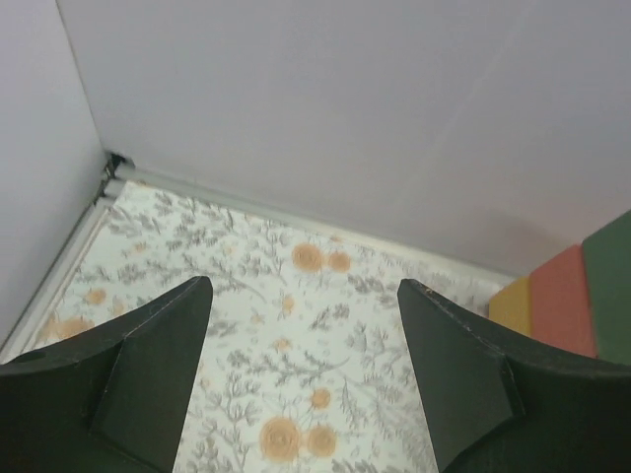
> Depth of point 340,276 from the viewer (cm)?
Approx. 47.5 cm.
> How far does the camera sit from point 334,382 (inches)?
Approx. 16.0 in.
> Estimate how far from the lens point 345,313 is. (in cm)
Approx. 45.0 cm.
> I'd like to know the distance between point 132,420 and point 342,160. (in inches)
Approx. 15.3 in.
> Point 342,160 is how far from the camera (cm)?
Approx. 44.3 cm.
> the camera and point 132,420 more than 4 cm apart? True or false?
True.
